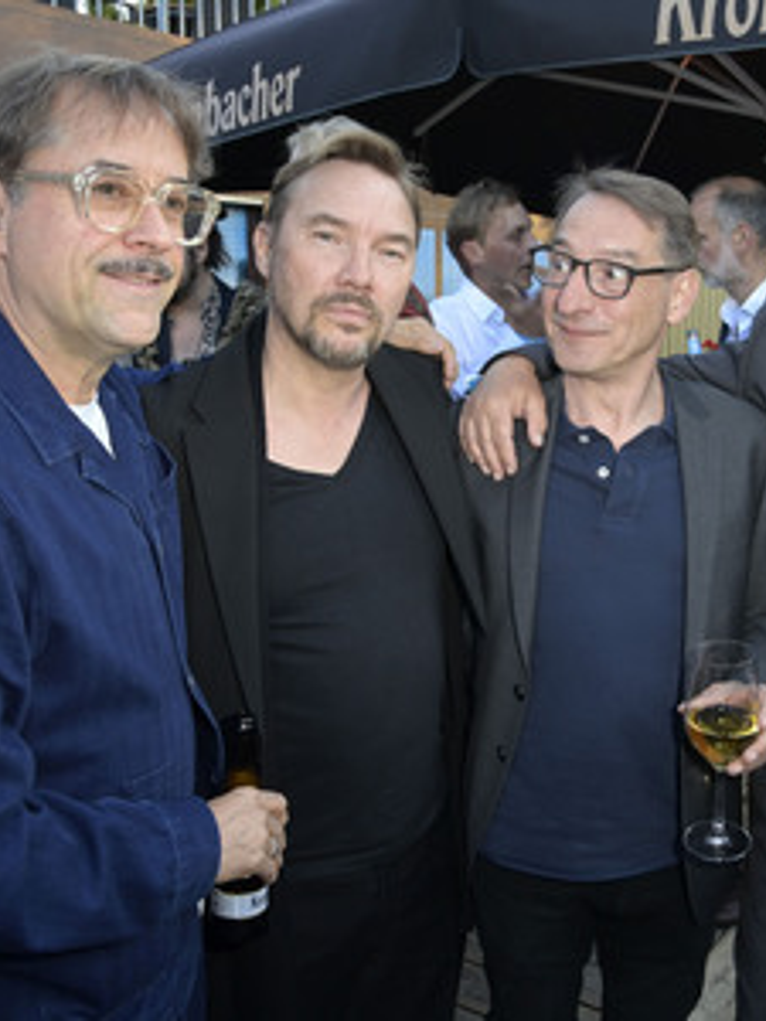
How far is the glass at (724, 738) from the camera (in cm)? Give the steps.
Endpoints: (723, 639), (720, 865)
Real size ≈ 22.9 cm
Size in pixels = √((723 - 720)² + (865 - 639)²) = 226 px
Focal length ≈ 1020 px
Distance from the camera = focal length · real size / size in pixels = 1020 · 22.9 / 226 = 103.4 cm
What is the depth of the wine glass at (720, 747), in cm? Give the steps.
Endpoints: (723, 639), (720, 865)
Real size ≈ 22.9 cm
Size in pixels = √((723 - 720)² + (865 - 639)²) = 226 px
Distance from the camera = focal length · real size / size in pixels = 1020 · 22.9 / 226 = 103.4 cm
